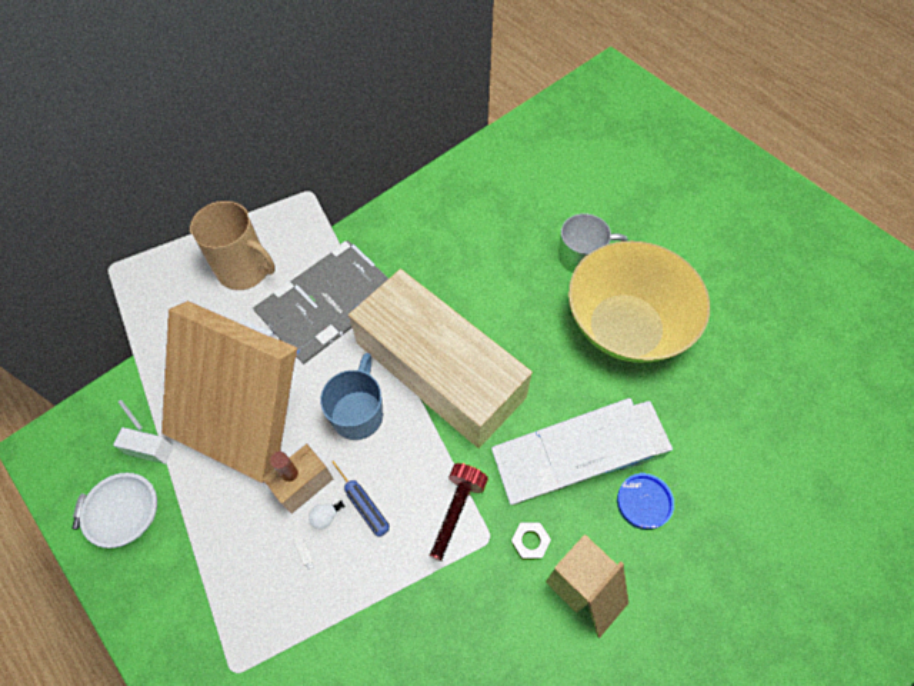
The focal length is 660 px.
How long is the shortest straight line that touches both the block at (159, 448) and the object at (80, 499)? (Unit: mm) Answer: 64
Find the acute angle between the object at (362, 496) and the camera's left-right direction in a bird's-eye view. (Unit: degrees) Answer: 52
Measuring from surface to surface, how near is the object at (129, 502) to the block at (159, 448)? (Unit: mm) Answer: 26
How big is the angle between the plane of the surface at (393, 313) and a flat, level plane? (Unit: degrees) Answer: 0
